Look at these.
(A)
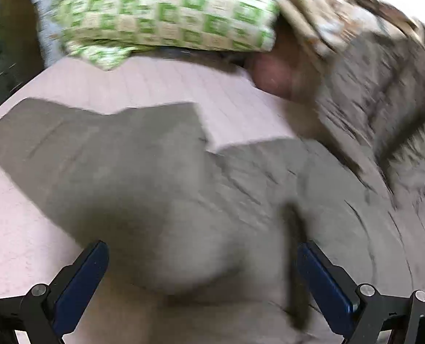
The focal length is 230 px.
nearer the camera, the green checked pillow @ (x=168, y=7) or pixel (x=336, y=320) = Pixel (x=336, y=320)
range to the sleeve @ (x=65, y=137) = 24.6 cm
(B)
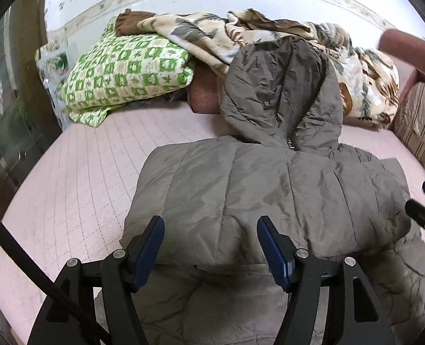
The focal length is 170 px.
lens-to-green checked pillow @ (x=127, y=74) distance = 37.4 cm
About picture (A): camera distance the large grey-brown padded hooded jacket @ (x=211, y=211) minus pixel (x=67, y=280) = 10.7 cm
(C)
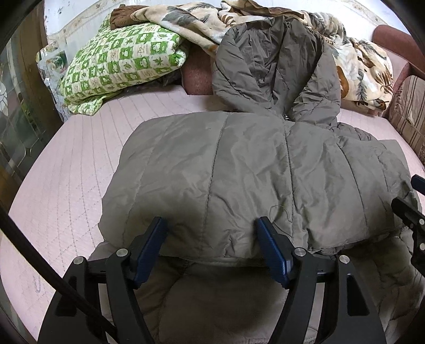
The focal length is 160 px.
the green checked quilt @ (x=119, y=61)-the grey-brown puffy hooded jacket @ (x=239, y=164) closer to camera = The grey-brown puffy hooded jacket
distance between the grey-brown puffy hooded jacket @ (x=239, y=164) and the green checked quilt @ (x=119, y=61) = 43.6 cm
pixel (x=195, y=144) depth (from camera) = 15.5 cm
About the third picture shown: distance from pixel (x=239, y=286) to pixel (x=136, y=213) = 10.1 cm
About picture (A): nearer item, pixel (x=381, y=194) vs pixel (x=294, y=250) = Pixel (x=294, y=250)
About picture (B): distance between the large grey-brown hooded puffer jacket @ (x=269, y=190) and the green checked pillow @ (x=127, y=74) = 44.7 cm
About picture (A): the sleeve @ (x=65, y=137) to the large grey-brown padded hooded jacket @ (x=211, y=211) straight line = 21.8 cm
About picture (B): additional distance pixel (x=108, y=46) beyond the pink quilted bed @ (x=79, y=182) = 8.5 cm
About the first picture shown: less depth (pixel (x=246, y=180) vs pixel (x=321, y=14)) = Pixel (x=246, y=180)
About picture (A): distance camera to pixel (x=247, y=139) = 32.5 cm
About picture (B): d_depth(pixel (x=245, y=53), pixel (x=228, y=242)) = 16.1 cm
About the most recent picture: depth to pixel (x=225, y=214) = 10.9 cm
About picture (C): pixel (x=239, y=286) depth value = 10.2 cm
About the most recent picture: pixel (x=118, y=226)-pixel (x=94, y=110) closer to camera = Pixel (x=118, y=226)
